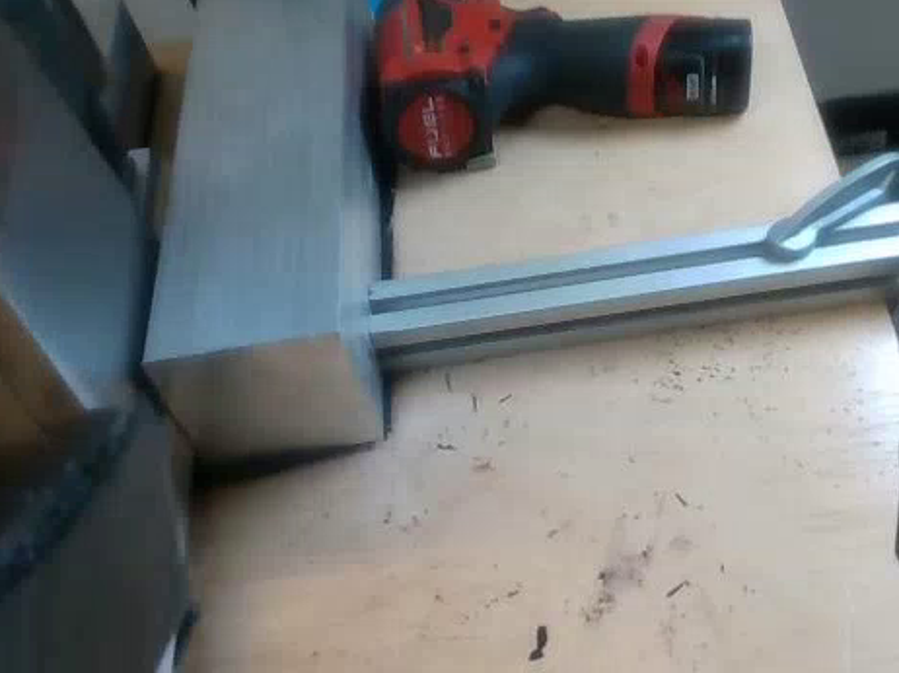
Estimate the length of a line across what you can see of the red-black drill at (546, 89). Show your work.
Actual span ≈ 18.1 cm
Endpoints: (378, 68), (735, 113)
Span in the image = √((735 − 378)² + (113 − 68)²) = 360 px
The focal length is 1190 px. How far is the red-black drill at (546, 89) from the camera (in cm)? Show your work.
Depth = focal length × actual span / span in the image = 1190 × 18.1 / 360 = 59.8 cm
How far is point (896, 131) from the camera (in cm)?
151.3
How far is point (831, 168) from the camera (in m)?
0.57
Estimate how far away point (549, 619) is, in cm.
44.7
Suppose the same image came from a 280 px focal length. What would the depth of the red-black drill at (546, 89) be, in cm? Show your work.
Depth = focal length × actual span / span in the image = 280 × 18.1 / 360 = 14.1 cm
